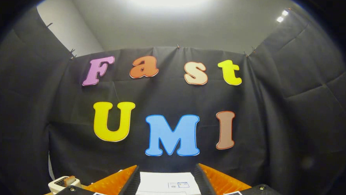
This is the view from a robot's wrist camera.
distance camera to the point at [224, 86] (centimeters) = 91.8
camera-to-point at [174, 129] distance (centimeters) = 73.9
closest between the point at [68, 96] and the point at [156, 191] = point at [156, 191]
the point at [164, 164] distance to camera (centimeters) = 64.9
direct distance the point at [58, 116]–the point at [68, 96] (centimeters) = 20.2
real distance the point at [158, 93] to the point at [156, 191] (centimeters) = 65.4
